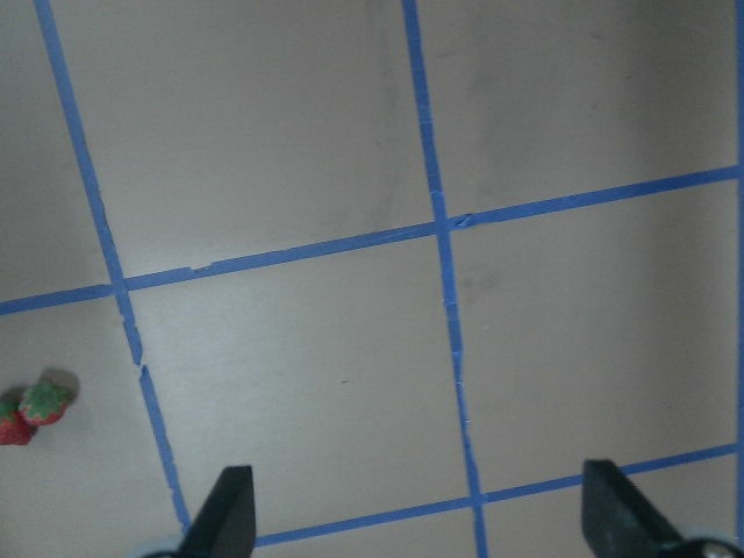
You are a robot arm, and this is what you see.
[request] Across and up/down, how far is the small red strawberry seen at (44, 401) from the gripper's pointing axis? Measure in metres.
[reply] Left 0.254 m / down 0.054 m
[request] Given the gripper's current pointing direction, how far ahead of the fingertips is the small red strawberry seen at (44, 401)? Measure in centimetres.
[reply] ~22.3 cm
